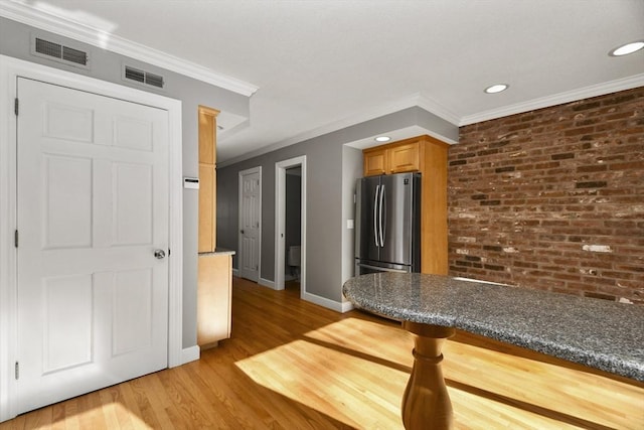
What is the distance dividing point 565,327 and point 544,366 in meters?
2.15

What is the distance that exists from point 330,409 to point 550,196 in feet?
9.45

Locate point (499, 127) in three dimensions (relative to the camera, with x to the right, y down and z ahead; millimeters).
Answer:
(1999, -985, 3383)

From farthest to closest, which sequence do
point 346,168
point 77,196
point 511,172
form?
point 346,168 → point 511,172 → point 77,196

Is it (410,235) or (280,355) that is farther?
(410,235)

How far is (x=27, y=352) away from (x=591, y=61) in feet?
14.4

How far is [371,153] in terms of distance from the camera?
3992mm

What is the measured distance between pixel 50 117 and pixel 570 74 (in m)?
3.88

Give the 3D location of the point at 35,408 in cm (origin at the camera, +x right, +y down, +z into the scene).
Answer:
(-176, 119, 185)

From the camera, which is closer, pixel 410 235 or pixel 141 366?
pixel 141 366

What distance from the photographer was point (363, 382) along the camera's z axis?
2.20 metres

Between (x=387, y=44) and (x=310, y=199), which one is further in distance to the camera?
(x=310, y=199)

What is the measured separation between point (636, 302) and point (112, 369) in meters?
4.17

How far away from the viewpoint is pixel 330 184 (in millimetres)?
4055

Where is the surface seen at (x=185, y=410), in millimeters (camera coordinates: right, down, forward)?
(-844, 1208, 1859)

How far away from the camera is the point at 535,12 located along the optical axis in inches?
69.8

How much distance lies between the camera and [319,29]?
1.96 m

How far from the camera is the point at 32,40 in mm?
1849

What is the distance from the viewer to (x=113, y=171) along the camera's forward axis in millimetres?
2105

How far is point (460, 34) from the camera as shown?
199cm

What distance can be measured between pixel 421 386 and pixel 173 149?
7.50ft

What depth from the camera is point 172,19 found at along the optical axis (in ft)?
6.12

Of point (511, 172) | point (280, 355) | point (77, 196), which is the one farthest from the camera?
point (511, 172)
